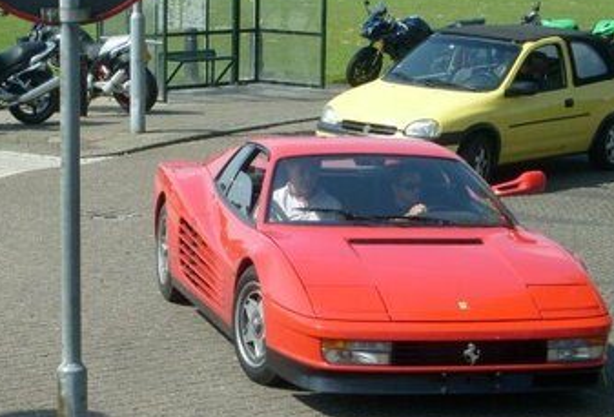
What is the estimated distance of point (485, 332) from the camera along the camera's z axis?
8860 millimetres

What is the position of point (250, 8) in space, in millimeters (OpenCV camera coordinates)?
(-912, -3237, 27566)

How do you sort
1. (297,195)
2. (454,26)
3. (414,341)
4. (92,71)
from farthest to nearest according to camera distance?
(92,71) > (454,26) > (297,195) > (414,341)

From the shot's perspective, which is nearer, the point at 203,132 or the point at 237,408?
the point at 237,408

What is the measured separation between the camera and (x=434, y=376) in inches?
348

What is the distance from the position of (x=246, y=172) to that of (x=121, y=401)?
2.22 metres

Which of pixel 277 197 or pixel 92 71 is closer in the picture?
pixel 277 197

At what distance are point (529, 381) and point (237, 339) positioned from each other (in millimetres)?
1760

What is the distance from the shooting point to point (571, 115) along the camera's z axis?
1887 cm

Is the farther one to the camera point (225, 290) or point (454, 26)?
point (454, 26)

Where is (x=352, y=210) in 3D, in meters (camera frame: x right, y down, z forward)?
(0.27, 0.01, 10.25)

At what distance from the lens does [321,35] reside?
1062 inches

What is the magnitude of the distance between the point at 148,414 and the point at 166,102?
54.6 ft

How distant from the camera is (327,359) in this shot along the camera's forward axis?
8.80m

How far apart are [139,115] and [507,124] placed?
5.37 m

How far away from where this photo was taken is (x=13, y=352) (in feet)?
34.0

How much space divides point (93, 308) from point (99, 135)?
9681 mm

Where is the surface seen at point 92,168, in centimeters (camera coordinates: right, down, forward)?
(-239, -44, 1893)

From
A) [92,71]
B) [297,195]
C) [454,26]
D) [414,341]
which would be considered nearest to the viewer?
[414,341]

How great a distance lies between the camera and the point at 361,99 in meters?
18.1

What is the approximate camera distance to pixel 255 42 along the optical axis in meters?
27.8

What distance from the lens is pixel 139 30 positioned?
21476mm

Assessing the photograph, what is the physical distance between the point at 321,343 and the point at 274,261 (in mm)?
798
